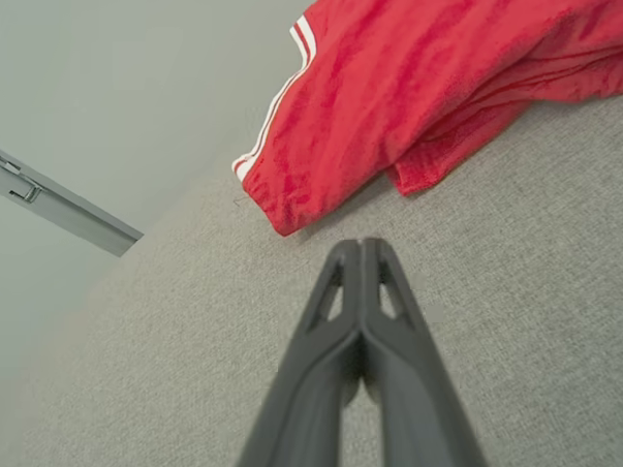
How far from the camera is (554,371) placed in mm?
155

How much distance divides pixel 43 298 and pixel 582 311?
96.7 cm

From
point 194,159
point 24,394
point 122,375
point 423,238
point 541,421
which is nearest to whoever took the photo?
point 541,421

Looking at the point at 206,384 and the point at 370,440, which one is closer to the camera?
the point at 370,440

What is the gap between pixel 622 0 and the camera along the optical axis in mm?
160

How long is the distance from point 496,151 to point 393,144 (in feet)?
0.142

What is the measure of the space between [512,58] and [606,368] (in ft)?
0.366

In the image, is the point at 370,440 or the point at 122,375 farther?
the point at 122,375

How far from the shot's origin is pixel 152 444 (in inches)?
11.07

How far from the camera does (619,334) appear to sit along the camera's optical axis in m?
0.146

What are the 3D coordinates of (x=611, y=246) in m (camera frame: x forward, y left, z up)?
(0.157, -0.095, -0.004)

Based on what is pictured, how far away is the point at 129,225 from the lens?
2.879 feet

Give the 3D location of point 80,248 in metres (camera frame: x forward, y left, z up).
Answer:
(0.885, 0.388, -0.025)

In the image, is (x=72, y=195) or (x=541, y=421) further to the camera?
(x=72, y=195)

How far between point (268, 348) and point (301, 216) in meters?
0.066

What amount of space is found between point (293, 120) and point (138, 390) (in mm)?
189

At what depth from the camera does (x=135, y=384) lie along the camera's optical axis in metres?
0.325

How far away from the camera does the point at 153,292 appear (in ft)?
1.236

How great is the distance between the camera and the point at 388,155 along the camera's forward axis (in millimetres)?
224

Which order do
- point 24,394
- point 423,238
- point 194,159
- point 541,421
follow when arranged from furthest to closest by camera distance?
point 194,159 → point 24,394 → point 423,238 → point 541,421

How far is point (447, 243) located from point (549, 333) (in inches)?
2.13

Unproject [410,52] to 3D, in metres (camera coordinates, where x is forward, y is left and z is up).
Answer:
(0.210, -0.042, 0.076)

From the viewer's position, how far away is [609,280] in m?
0.153
